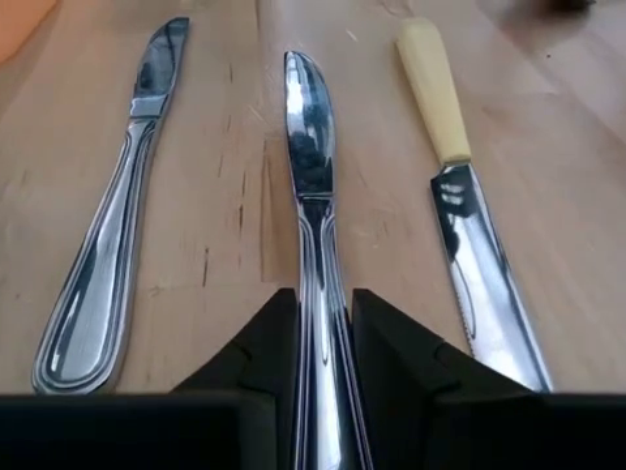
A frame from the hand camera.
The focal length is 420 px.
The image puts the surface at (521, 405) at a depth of 1.6 inches.
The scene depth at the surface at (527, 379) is 4.8 inches.
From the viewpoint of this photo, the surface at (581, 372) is 5.1 inches away.
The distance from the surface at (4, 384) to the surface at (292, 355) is 3.7 inches.
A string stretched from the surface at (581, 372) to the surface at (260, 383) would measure 4.5 inches.
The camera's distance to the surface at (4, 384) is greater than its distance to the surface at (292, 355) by 1.4 inches.
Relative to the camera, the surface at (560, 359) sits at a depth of 5.2 inches.
